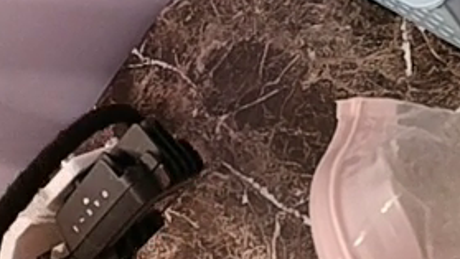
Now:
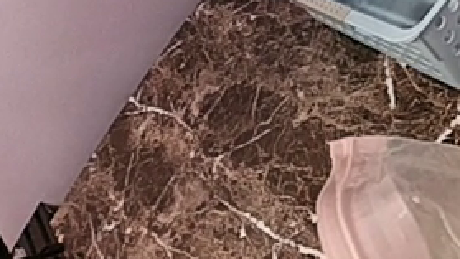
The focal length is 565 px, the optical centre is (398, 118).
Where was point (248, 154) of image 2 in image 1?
[253, 115]
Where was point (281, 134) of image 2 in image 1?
[289, 96]
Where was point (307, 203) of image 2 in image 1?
[313, 171]
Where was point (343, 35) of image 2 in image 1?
out of view
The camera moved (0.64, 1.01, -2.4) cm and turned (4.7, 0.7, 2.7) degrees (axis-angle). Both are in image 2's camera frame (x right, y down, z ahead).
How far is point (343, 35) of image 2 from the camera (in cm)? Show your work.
In image 1: out of view, so can't triangulate
Depth by eye ≈ 49.7 cm
